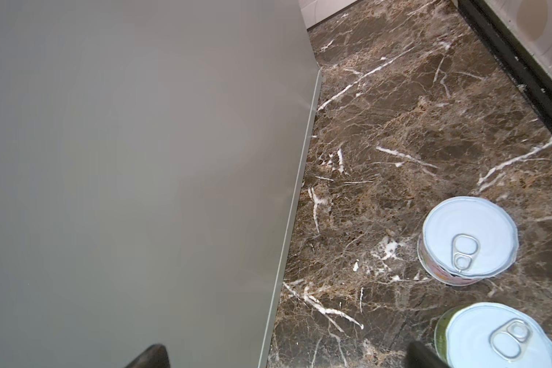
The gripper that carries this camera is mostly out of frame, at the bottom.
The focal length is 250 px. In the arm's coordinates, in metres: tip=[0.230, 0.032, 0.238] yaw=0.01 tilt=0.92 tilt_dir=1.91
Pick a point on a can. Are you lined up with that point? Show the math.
Can: at (467, 240)
Where the gripper would land if lowered vertically: (359, 332)
Offset right in the image: about 0.115 m
Offset up in the image: about 0.077 m
Image right, in the arm's axes = (cos(yaw), sin(yaw)) = (cos(0.01), sin(0.01)) = (1.000, 0.010)
Image up, in the arm's axes = (-sin(yaw), cos(yaw)) = (-0.010, 1.000)
Move = offset right * image right + offset up * image up = 0.115 * (1.000, 0.010) + 0.077 * (-0.010, 1.000) = (0.114, 0.078) m
Target = tip + move = (0.230, 0.032) + (0.114, 0.078) = (0.344, 0.110) m
Distance to move = sqrt(0.114^2 + 0.078^2) = 0.138 m
Lined up (within 0.02 m)? 0.138 >= 0.02, so no
